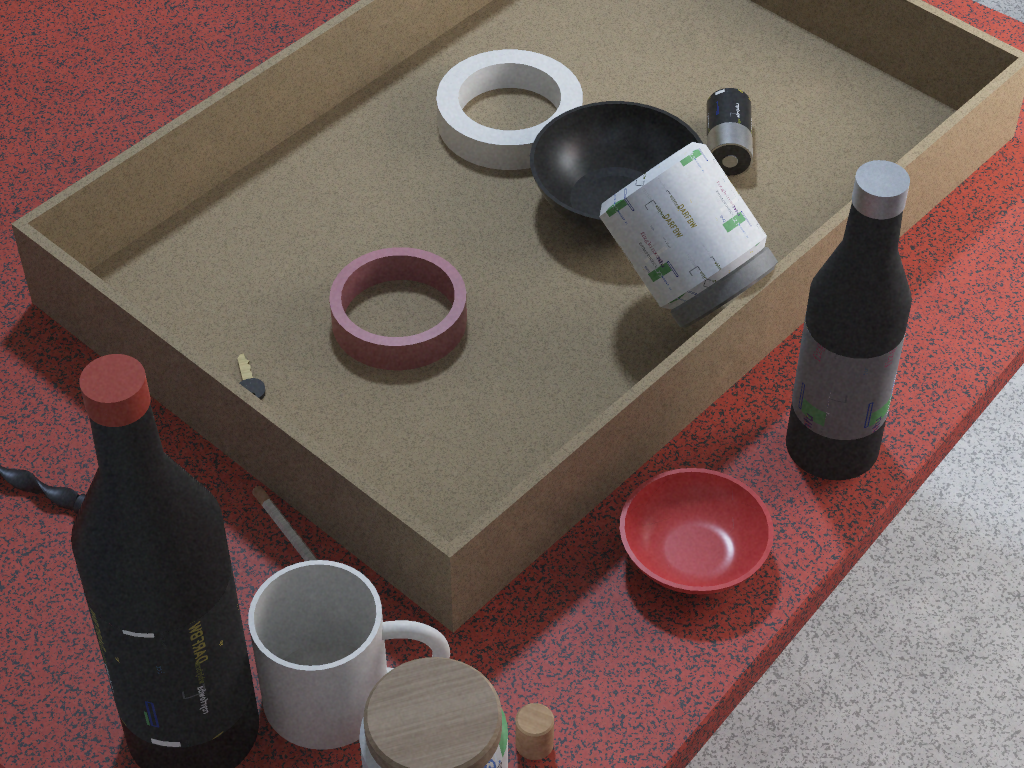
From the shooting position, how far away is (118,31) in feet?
5.075

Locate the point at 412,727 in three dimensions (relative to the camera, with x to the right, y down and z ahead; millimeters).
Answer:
(-51, 176, 1012)

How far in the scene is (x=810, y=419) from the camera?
121.9 cm

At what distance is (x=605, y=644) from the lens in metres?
1.168

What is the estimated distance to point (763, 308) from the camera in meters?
1.273

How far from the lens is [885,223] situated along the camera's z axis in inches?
43.39

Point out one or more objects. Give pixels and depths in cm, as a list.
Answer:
- bottle (853,334): 114.9 cm
- jar (688,234): 124.5 cm

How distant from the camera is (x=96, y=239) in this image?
1.357 metres

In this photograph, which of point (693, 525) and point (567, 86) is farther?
point (567, 86)

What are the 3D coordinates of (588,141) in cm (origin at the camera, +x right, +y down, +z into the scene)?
(5.5, -17.5, 142.8)

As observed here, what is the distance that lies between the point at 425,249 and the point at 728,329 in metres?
0.246

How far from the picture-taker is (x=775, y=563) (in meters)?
1.207

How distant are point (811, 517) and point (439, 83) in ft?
1.568

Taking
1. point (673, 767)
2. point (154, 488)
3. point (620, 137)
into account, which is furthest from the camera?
point (620, 137)

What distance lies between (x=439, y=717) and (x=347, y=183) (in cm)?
52.5

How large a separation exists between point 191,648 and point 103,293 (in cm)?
32.4

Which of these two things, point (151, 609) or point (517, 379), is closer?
point (151, 609)

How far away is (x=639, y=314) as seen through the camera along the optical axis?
1.341 m
